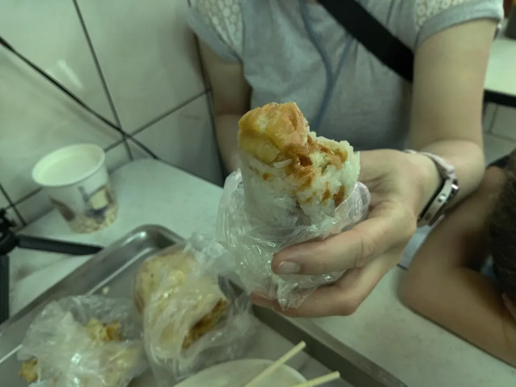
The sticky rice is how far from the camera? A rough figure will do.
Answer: 32 cm
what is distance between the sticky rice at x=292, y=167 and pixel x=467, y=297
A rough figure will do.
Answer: 27 cm
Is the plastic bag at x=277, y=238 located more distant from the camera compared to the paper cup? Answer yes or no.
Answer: no
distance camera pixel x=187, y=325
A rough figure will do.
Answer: 45 cm
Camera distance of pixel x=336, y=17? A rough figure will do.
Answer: 57 cm
